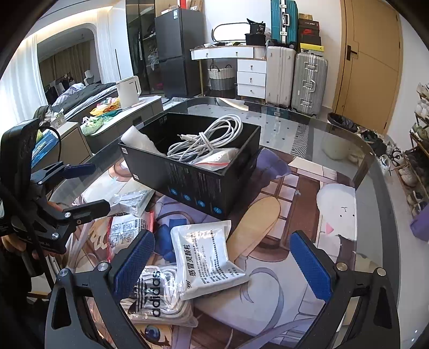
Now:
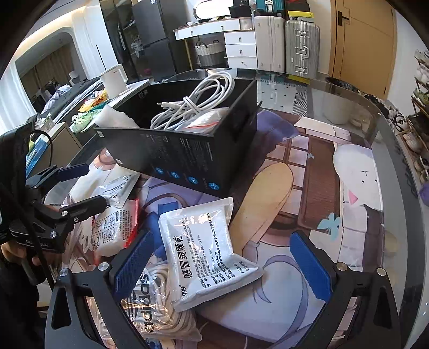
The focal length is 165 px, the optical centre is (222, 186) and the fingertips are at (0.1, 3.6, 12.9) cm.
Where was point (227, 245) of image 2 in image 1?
[224, 255]
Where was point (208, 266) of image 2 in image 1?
[208, 269]
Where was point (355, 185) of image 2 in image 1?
[333, 218]
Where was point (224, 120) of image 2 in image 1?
[232, 163]
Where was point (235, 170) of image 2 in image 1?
[235, 200]
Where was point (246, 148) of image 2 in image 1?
[245, 182]
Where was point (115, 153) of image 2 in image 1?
[134, 170]
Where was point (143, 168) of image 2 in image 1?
[158, 187]
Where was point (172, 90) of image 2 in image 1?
[188, 121]
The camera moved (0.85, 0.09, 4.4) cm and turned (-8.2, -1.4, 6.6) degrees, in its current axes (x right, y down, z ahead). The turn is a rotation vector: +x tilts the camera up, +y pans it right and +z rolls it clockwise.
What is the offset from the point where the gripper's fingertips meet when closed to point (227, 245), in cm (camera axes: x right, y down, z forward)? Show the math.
In image 1: (224, 255)
Lens distortion: too large to triangulate
Estimated depth ≈ 11.1 cm
Right of the camera ≈ 0.4 cm
Down from the camera ≈ 4.2 cm
From the fingertips = (right, down, depth) - fingertips = (0.4, 4.2, 11.1) - (0.1, 3.6, 12.9) = (0.3, 0.6, -1.8) cm
Would the fingertips close on that exact spot? yes
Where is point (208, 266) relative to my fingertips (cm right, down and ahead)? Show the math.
In image 1: (208, 269)
Lens distortion: too large to triangulate
Estimated depth ≈ 11.1 cm
Right of the camera ≈ -1.0 cm
Down from the camera ≈ 5.9 cm
From the fingertips = (right, down, depth) - fingertips = (-1.0, 5.9, 11.1) - (0.1, 3.6, 12.9) = (-1.1, 2.3, -1.8) cm
Would the fingertips close on that exact spot? maybe
